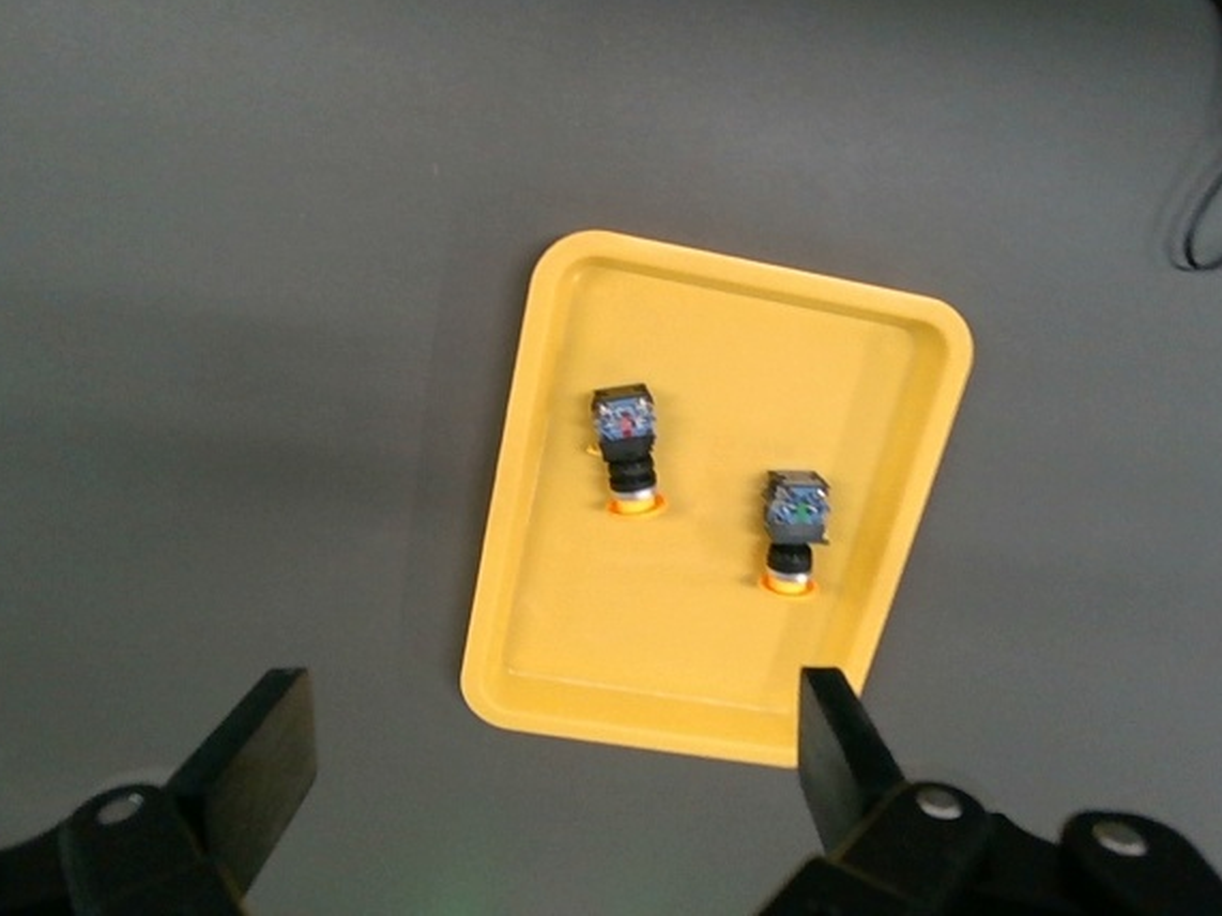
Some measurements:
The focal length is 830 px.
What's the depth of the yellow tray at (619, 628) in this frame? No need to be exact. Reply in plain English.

57 cm.

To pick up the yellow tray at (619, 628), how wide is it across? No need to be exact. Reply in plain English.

Around 27 cm, I'd say.

